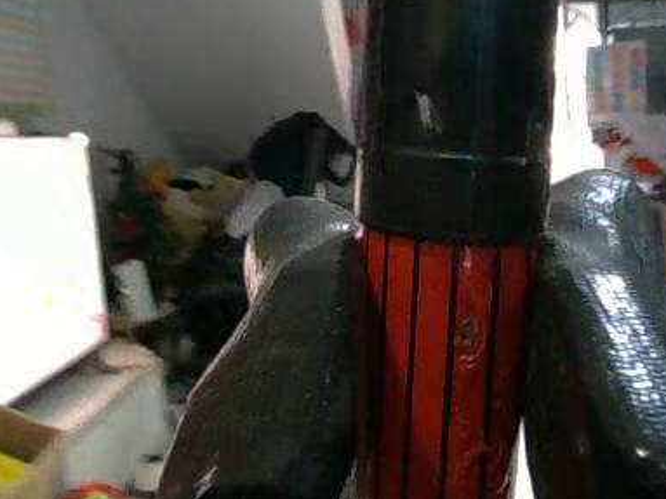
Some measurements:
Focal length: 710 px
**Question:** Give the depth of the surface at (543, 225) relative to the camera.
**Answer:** 7.9cm

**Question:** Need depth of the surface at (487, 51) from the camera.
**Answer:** 7.0cm

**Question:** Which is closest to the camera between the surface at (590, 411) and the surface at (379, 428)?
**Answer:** the surface at (590, 411)

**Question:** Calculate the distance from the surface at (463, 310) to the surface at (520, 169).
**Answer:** 1.6cm

